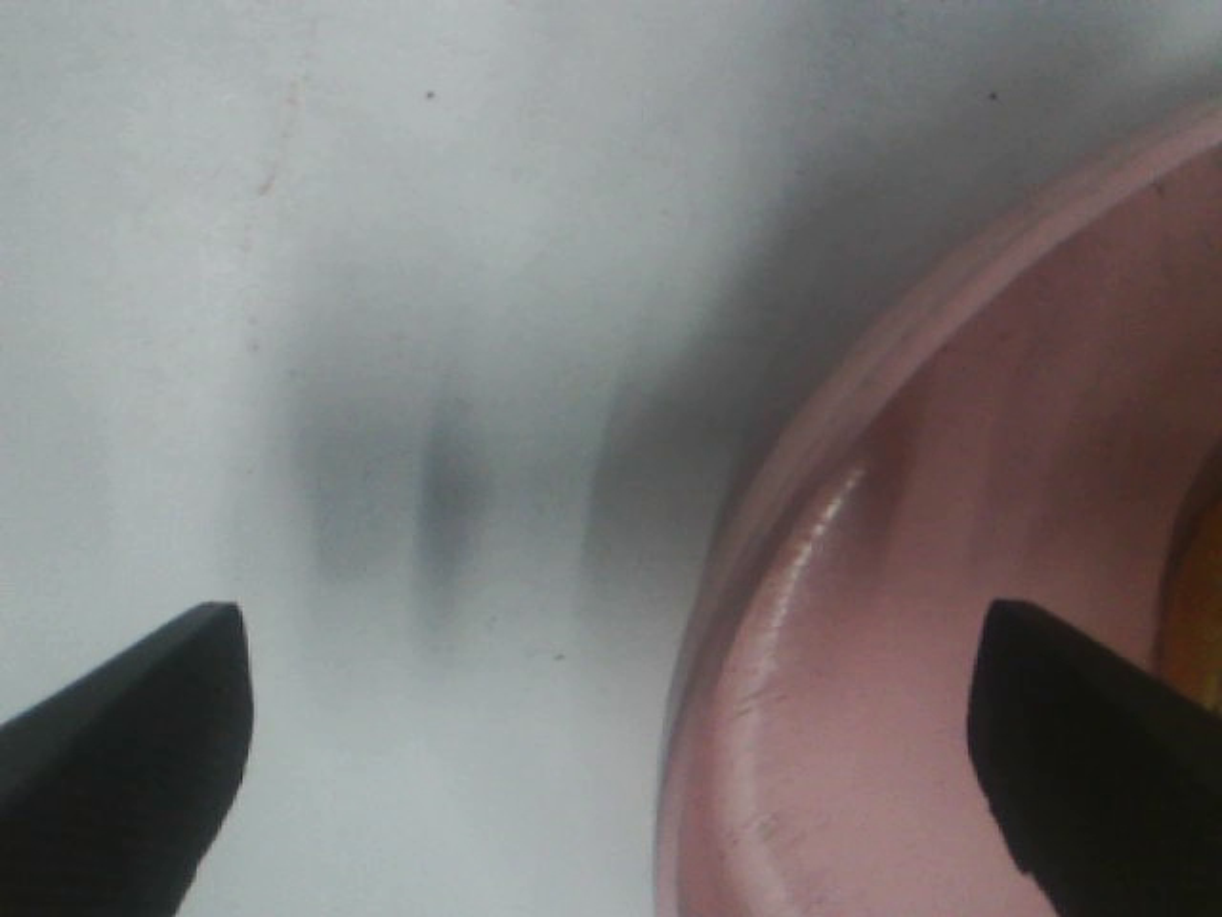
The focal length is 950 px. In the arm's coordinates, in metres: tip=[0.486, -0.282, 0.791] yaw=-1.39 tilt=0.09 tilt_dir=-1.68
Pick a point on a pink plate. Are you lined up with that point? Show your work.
Pink plate: pixel (764, 633)
Spot straight below the gripper: (594, 560)
Offset right in the image ~ 0.027 m
Offset up in the image ~ -0.013 m
Image right, in the arm's axes = (cos(yaw), sin(yaw)) = (cos(-1.39), sin(-1.39)) = (0.180, -0.984)
Image up, in the arm's axes = (-sin(yaw), cos(yaw)) = (0.984, 0.180)
Move = offset right * image right + offset up * image up = 0.027 * (0.180, -0.984) + (-0.013) * (0.984, 0.180) = (-0.008, -0.029) m
New position = tip + move = (0.486, -0.282) + (-0.008, -0.029) = (0.478, -0.311) m
Length of the move = sqrt((-0.008)**2 + (-0.029)**2) = 0.030 m
Lined up (within 0.02 m)? 0.030 >= 0.02, so no
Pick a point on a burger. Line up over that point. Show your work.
Burger: pixel (1203, 595)
Spot straight below the gripper: (594, 560)
Offset right in the image ~ 0.092 m
Offset up in the image ~ -0.004 m
Image right, in the arm's axes = (cos(yaw), sin(yaw)) = (cos(-1.39), sin(-1.39)) = (0.180, -0.984)
Image up, in the arm's axes = (-sin(yaw), cos(yaw)) = (0.984, 0.180)
Move = offset right * image right + offset up * image up = 0.092 * (0.180, -0.984) + (-0.004) * (0.984, 0.180) = (0.013, -0.091) m
New position = tip + move = (0.486, -0.282) + (0.013, -0.091) = (0.499, -0.373) m
Length of the move = sqrt(0.013**2 + (-0.091)**2) = 0.092 m
Lined up already (within 0.02 m)? 0.092 >= 0.02, so no
